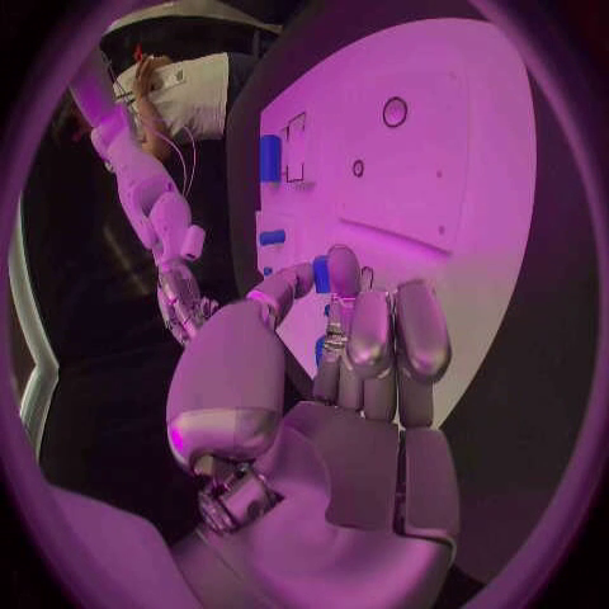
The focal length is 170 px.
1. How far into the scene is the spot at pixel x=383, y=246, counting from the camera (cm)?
13.4 cm
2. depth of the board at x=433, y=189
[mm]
88 mm
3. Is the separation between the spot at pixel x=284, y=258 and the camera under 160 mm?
no
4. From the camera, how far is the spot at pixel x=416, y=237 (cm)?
10.7 cm
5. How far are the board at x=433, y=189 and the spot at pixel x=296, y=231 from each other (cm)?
16.8 cm
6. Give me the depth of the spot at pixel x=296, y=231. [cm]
22.3 cm
